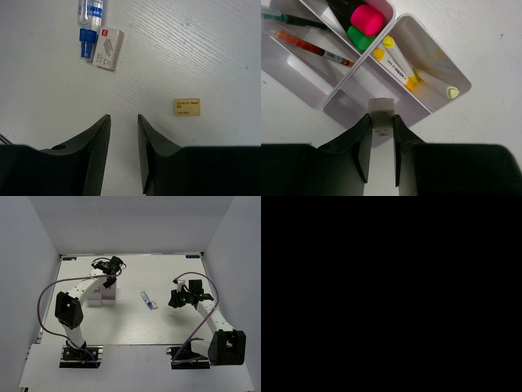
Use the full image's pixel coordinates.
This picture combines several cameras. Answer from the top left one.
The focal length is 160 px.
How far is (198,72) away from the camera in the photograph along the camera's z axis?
209mm

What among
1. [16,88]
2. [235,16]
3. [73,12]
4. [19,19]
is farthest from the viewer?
[16,88]

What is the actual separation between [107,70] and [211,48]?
0.473ft

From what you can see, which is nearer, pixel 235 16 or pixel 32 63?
pixel 235 16

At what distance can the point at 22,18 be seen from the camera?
26.5 centimetres

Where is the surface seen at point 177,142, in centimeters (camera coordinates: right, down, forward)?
(6.7, 5.9, 22.9)

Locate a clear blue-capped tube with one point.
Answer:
(89, 20)

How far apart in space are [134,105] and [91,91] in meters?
0.072

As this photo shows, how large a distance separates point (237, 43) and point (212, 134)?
0.120 metres

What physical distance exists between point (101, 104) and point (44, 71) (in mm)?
117

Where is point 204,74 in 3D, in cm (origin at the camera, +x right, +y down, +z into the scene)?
(9.7, -3.3, 20.7)

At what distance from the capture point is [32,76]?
27.6cm

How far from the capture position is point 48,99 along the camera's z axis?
0.274 metres

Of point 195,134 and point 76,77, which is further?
point 76,77

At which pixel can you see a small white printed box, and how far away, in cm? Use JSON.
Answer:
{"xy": [108, 48], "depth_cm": 21.9}

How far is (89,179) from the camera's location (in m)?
0.078

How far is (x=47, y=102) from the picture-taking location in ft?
0.905

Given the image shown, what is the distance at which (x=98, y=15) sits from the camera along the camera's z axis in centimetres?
21.4

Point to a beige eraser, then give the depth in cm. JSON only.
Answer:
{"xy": [187, 106], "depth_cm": 21.1}

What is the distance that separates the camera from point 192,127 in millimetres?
220
